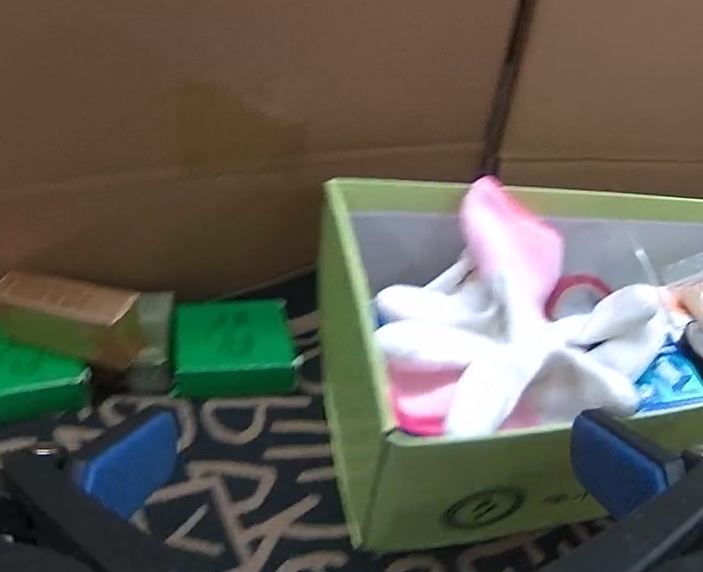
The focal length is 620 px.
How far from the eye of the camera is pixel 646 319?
256mm

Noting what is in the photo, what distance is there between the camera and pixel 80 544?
0.226 ft

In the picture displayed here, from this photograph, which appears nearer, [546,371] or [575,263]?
[546,371]

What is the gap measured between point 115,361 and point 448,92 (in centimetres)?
23.6

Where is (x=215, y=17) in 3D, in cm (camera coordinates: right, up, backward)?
(-6.4, 12.5, -26.9)

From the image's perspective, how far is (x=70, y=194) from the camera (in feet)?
0.933

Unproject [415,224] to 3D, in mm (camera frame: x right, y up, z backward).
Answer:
(33, 32, -327)

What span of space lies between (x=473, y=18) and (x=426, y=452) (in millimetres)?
250

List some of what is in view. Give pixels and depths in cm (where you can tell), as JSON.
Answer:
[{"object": "lime-green box", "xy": [536, 497], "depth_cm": 22.1}, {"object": "brown carton", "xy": [62, 310], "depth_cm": 27.0}, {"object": "blue packet", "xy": [669, 381]}, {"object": "cardboard wall", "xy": [204, 15], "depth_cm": 26.6}, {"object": "red tape roll", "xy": [582, 288]}]

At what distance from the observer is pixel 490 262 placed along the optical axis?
0.949ft

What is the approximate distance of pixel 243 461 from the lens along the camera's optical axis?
0.262 m

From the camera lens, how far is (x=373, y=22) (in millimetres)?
306

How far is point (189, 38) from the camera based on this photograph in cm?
27.0

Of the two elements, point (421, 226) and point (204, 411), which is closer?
point (204, 411)

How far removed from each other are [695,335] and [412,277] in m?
0.157

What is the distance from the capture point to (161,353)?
0.292 m

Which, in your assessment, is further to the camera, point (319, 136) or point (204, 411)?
point (319, 136)

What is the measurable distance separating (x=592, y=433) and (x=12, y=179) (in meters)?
0.270
